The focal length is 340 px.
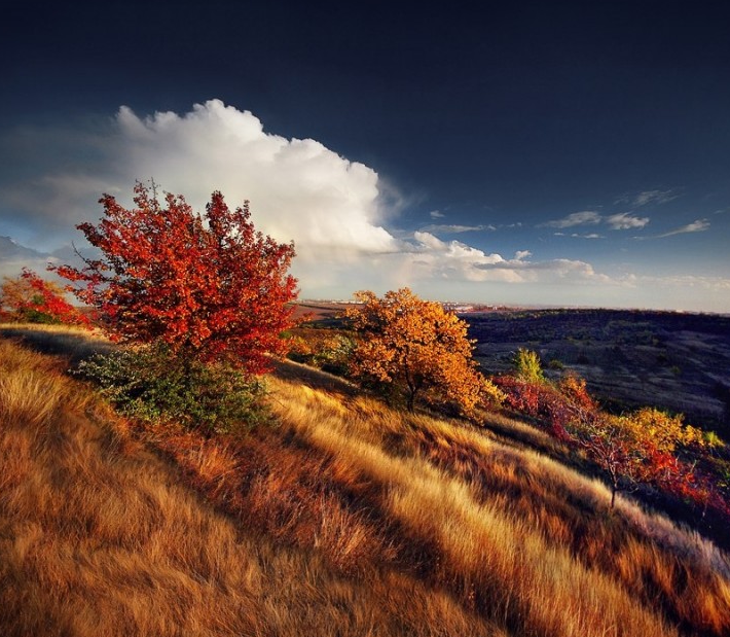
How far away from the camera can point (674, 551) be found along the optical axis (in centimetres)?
654

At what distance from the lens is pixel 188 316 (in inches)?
259

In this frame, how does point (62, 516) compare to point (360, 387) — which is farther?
point (360, 387)

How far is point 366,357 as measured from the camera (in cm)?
1370

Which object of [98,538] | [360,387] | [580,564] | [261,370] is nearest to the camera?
[98,538]

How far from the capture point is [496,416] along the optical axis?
2172 cm

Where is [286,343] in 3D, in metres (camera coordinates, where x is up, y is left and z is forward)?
(-0.58, 1.76, 7.50)

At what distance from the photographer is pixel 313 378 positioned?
728 inches

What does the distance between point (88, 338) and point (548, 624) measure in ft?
55.7

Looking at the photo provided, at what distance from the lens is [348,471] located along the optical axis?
6.30 meters

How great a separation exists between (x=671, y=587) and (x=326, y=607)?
19.0 ft

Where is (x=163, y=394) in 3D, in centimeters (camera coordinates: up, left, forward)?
(-146, 379, 631)

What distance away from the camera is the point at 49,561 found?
2.52 metres

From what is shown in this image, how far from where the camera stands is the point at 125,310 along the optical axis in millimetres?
6393

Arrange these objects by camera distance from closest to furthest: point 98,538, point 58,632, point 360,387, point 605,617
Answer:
1. point 58,632
2. point 98,538
3. point 605,617
4. point 360,387

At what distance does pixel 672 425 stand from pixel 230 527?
32.4 metres

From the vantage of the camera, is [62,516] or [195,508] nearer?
[62,516]

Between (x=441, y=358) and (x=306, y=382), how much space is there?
689 cm

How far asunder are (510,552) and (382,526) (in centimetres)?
179

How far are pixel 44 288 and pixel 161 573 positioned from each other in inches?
1308

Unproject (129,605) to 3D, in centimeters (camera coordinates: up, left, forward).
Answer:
(-201, 165, 232)

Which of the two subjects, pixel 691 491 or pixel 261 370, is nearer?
pixel 261 370

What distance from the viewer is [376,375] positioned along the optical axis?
14.8 m
